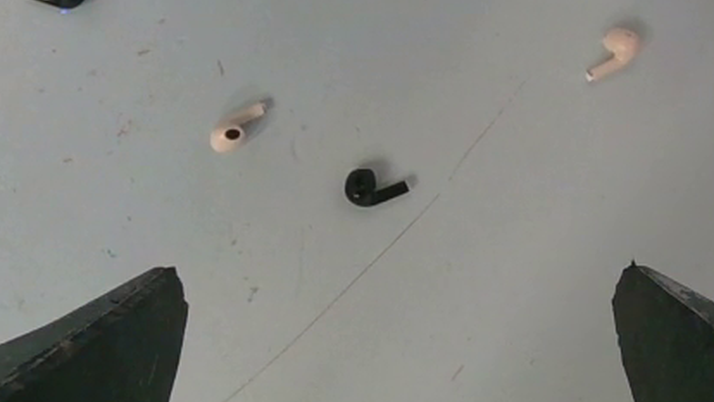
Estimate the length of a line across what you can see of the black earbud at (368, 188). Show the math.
Real span ≈ 3.0 cm
Edges: (345, 188), (407, 188)
Apparent span = 407 - 345 = 62 px
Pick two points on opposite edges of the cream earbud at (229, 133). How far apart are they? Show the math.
Real span ≈ 3.0 cm
Edges: (216, 151), (253, 103)
Apparent span = √((253 - 216)² + (151 - 103)²) = 61 px
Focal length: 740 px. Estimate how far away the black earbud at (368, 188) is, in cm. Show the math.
Distance = focal length × real span / apparent span = 740 × 3.0 / 62 = 35.8 cm
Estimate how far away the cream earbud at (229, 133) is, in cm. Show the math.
Distance = focal length × real span / apparent span = 740 × 3.0 / 61 = 36.4 cm
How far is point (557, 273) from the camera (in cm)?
37.0
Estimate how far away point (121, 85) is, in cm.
35.5
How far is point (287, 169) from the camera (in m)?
0.36
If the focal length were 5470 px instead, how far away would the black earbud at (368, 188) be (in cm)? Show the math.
Distance = focal length × real span / apparent span = 5470 × 3.0 / 62 = 264.7 cm
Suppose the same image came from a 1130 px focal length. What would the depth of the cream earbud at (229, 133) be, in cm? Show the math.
Distance = focal length × real span / apparent span = 1130 × 3.0 / 61 = 55.6 cm
